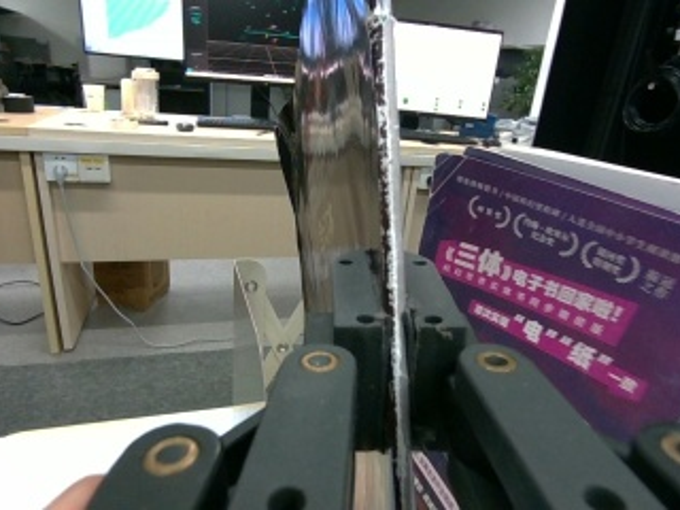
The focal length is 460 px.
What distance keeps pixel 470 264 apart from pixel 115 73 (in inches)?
182.90

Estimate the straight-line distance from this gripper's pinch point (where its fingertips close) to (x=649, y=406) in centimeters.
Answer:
16.3

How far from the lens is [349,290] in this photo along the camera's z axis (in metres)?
0.090

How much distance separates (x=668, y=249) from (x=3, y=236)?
5.374ft

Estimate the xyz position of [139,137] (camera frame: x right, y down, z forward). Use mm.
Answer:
(-597, -350, 1367)

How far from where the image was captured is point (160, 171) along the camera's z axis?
4.649ft

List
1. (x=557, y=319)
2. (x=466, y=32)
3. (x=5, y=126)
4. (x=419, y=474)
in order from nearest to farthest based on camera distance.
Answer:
(x=557, y=319) → (x=419, y=474) → (x=5, y=126) → (x=466, y=32)

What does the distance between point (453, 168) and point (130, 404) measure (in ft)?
4.499

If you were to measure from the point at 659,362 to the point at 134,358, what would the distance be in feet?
5.379

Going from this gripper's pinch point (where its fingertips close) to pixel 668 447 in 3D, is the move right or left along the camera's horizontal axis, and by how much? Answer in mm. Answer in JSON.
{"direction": "right", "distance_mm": 29}

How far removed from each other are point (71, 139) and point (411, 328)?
4.888ft

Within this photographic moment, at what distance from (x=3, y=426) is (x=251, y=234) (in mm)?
882

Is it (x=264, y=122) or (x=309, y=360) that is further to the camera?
(x=264, y=122)

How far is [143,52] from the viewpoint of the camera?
346.3 centimetres

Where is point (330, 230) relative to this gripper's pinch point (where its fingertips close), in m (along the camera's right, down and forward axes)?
(-0.013, -0.016, 0.045)

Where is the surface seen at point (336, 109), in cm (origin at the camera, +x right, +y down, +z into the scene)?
(-0.1, -4.1, 13.0)

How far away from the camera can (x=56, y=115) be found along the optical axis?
1526 millimetres

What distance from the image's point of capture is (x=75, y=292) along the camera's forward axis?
1.602 m

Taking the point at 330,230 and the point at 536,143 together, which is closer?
the point at 330,230

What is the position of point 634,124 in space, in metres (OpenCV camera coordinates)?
(0.828, -0.368, 1.284)

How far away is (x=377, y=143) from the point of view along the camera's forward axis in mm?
88

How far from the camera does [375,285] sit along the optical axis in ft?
0.301

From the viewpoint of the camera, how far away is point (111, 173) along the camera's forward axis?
137.9 cm

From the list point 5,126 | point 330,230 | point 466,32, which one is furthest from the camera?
point 466,32

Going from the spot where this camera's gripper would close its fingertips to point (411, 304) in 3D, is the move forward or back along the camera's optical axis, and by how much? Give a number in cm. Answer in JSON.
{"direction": "back", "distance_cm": 2.6}

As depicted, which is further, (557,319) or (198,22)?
(198,22)

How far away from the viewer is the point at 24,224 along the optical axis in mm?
1369
